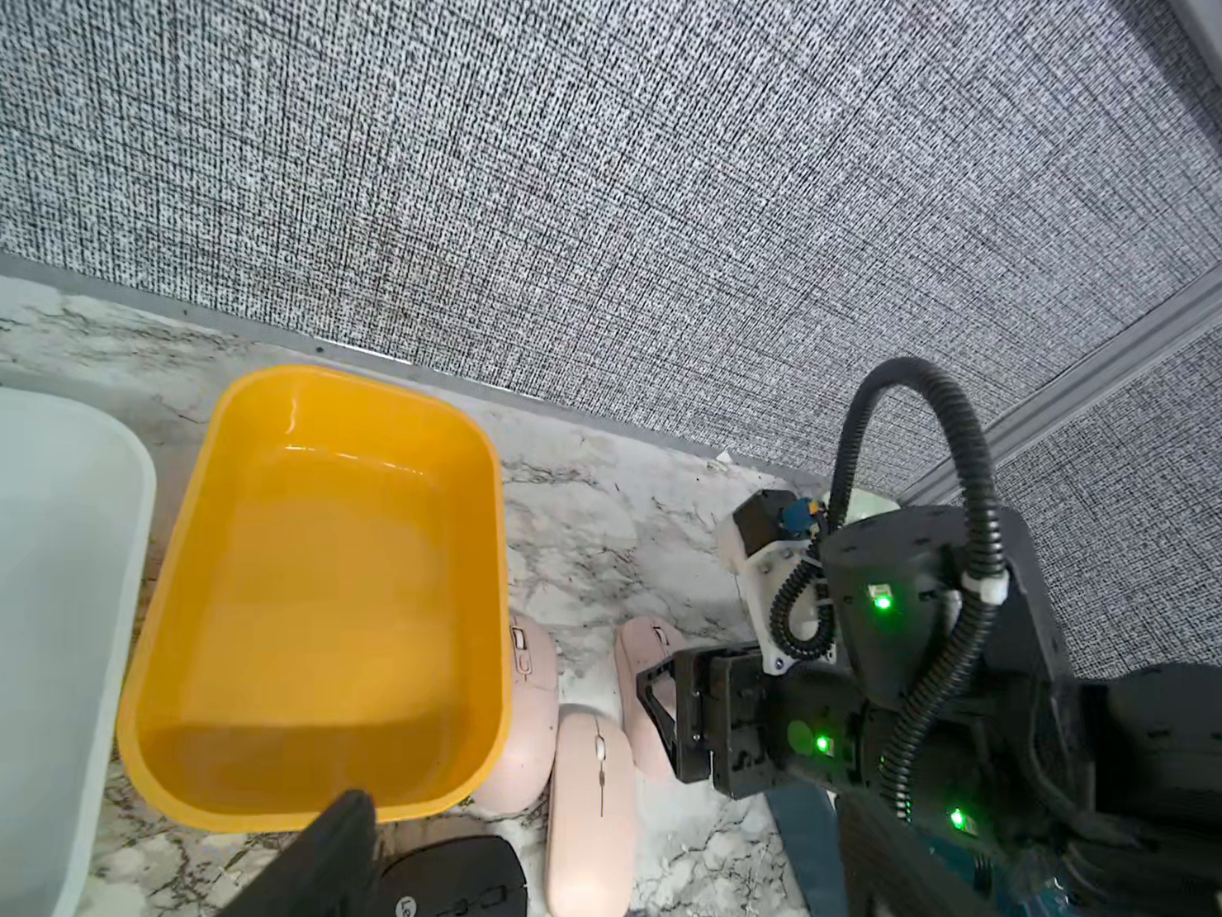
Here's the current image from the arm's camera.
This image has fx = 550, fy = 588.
**Question:** Please estimate the real-world length of the yellow tub, taking its longest visible dimension. Measure in centimetres. Return JSON.
**Answer:** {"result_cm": 24}

**Question:** Tell me the distance from the camera to the black mouse. Measure in centimetres. Return JSON.
**Answer:** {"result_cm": 26}

